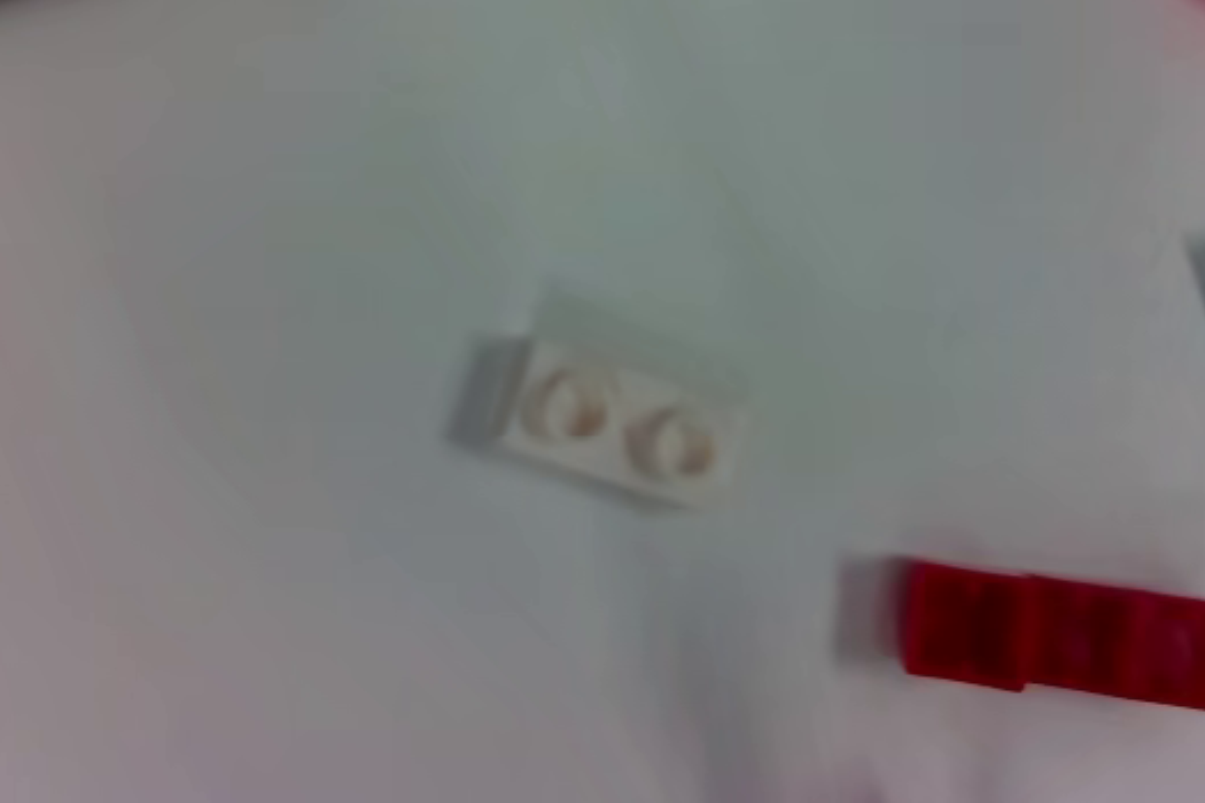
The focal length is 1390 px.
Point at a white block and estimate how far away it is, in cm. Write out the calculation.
Pixel: (591, 418)
Edges: (515, 392), (733, 465)
Span in the image = √((733 − 515)² + (465 − 392)²) = 230 px
Physical span ≈ 3.1 cm
Distance from the camera = focal length × physical span / span in the image = 1390 × 3.1 / 230 = 18.7 cm
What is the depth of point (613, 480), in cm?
18.8
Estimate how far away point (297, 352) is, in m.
0.189
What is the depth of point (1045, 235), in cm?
21.3
